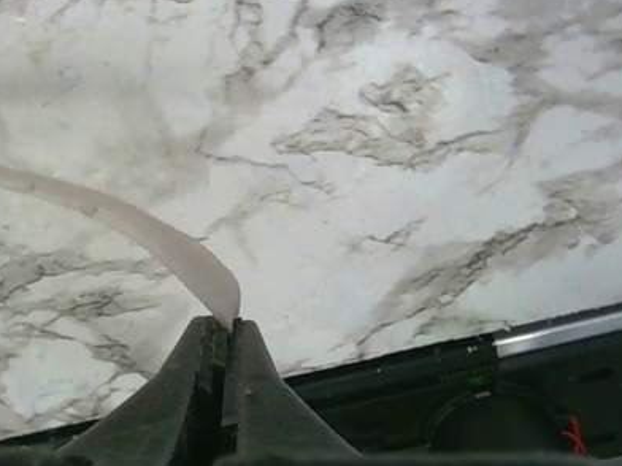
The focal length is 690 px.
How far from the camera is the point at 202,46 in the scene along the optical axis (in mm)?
270

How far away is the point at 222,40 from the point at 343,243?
102mm

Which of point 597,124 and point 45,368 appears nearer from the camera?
point 597,124

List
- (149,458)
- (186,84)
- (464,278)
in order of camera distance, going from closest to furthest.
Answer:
(149,458) → (186,84) → (464,278)

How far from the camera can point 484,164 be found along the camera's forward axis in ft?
0.987

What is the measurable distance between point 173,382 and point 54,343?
24.0 centimetres

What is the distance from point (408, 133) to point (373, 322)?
91 millimetres

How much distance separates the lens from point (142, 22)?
0.265 m

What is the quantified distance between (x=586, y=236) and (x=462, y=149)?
7.4cm

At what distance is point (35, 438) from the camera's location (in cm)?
34.0

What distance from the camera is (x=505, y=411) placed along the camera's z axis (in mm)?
322

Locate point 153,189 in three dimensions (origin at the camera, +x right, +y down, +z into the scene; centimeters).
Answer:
(-6.8, -1.9, 29.2)

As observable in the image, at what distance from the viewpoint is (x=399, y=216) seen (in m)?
0.307

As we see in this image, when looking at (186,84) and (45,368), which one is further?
(45,368)

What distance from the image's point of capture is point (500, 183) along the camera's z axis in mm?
305

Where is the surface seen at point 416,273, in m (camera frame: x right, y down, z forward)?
(0.048, 0.019, 0.319)

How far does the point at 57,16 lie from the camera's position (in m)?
0.261

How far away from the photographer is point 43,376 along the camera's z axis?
325 millimetres

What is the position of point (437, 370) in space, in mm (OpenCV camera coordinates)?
(61, 67, 341)

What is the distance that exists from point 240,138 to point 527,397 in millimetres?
184

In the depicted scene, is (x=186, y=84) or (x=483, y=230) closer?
(x=186, y=84)

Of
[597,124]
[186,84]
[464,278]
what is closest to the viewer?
[186,84]

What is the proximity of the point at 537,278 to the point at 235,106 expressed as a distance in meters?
0.159
